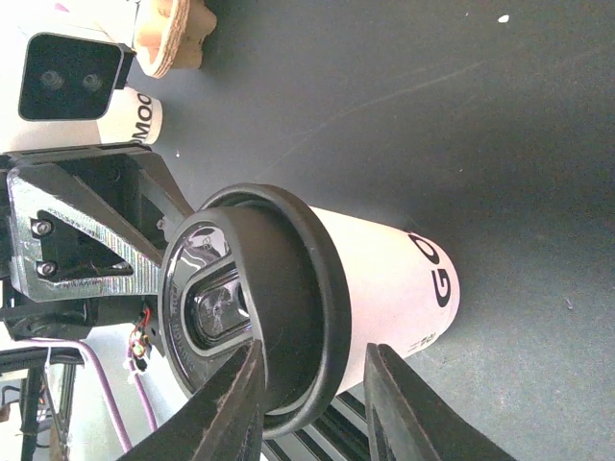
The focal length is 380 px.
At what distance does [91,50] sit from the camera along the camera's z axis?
16.6 centimetres

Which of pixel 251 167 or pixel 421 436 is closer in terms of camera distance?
pixel 421 436

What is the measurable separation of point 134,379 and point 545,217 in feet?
1.689

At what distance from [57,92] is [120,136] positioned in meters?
0.333

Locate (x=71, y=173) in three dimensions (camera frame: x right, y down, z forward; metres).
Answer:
(-0.114, -0.029, 0.182)

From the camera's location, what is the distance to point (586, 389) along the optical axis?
0.152 meters

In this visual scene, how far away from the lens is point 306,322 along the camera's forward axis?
10.6 cm

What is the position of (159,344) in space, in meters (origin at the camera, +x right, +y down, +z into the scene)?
(-0.173, 0.135, 0.448)

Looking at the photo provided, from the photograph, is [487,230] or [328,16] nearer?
[487,230]

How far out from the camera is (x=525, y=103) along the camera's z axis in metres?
0.173

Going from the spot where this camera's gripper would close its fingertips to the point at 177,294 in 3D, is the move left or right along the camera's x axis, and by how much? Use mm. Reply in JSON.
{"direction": "left", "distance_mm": 50}

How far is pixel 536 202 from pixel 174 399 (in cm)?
41.4

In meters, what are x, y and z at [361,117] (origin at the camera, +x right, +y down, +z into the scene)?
(0.038, -0.075, 0.246)

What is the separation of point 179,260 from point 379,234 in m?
0.080

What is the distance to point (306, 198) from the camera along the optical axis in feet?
0.922

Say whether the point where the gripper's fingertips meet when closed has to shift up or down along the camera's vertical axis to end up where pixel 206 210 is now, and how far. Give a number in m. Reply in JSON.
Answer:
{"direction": "up", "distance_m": 0.040}

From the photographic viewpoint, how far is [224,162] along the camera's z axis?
0.372 m

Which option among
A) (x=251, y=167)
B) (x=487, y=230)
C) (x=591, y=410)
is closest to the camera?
(x=591, y=410)

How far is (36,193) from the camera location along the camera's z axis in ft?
0.521

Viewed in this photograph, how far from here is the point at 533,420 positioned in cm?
16.5

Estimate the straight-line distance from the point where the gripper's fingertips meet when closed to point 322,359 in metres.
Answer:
0.011

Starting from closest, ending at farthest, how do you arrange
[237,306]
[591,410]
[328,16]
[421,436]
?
[421,436] → [237,306] → [591,410] → [328,16]

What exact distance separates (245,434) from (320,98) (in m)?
0.242

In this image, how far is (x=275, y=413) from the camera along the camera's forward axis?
114mm

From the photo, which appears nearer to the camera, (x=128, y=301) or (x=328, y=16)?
(x=328, y=16)

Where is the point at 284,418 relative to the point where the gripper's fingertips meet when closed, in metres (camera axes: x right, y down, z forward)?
(-0.008, 0.022, 0.016)

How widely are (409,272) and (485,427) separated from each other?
0.095 meters
